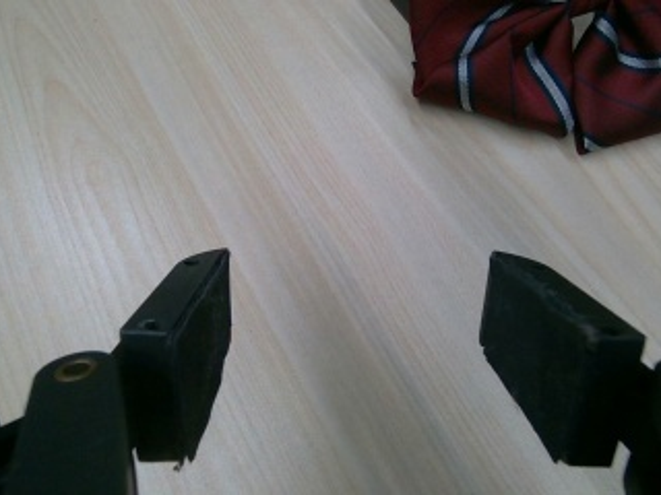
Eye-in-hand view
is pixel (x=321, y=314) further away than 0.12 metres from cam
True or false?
True.
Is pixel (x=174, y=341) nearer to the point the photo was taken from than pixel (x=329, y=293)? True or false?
True.
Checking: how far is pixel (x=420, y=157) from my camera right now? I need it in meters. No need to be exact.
Approx. 0.19 metres.
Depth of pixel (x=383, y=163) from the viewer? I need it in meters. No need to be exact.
Approx. 0.19 metres.
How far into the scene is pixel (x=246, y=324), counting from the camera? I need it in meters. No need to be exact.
Approx. 0.17 metres.
